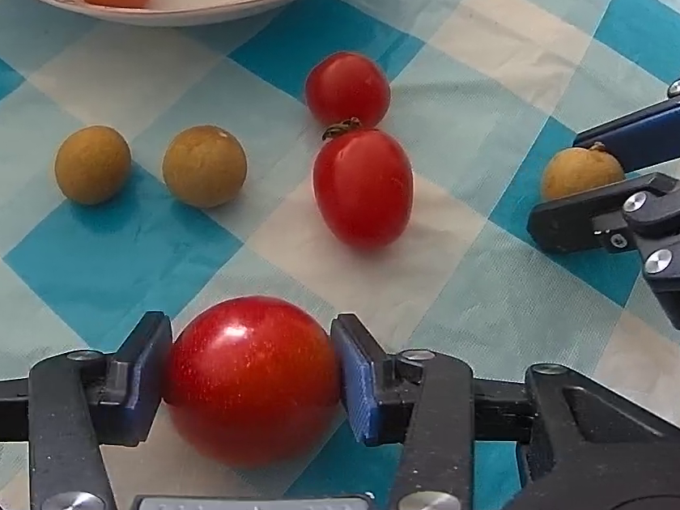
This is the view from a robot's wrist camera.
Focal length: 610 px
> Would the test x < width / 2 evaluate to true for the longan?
No.
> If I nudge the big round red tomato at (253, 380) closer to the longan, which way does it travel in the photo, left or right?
Right.
